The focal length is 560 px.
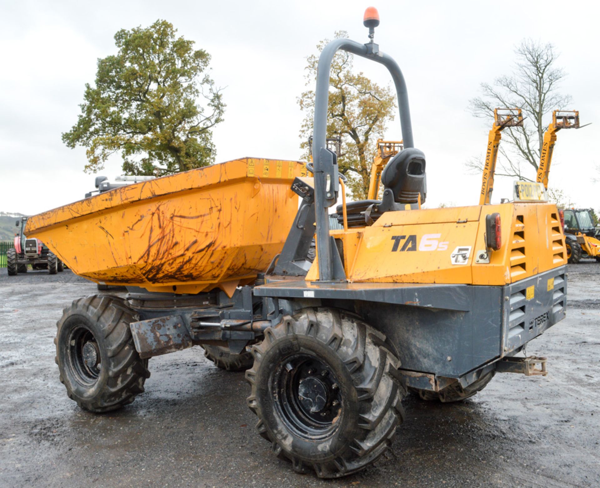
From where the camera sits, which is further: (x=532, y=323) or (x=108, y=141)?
(x=108, y=141)

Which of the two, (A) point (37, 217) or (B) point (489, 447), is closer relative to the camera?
(B) point (489, 447)

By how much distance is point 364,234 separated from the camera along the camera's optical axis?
3.82 metres

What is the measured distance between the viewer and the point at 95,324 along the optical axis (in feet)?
16.6

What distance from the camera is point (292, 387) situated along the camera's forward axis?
3.92 meters

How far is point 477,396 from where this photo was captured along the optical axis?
5305 mm

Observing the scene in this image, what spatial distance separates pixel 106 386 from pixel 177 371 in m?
1.76

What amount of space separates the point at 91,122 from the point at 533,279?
1091 inches

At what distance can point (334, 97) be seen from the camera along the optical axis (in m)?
26.0

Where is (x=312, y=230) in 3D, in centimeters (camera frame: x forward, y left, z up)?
(466, -11, 11)

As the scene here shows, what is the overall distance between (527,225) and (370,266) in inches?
41.3

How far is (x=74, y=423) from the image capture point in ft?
16.1

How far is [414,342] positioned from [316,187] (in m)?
1.21

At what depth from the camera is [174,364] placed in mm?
7070

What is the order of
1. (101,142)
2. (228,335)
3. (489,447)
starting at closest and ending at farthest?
1. (489,447)
2. (228,335)
3. (101,142)

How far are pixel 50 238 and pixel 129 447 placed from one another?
93.9 inches

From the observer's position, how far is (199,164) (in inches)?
1059

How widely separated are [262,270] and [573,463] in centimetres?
285

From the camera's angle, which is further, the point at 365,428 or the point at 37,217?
the point at 37,217

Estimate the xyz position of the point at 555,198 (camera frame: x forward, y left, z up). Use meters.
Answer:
(33.12, -15.17, 2.71)

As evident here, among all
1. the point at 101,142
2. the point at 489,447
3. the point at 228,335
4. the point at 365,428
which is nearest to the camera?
the point at 365,428

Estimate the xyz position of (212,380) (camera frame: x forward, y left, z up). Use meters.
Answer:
(6.16, 0.97, -1.51)

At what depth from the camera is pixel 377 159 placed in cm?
1347
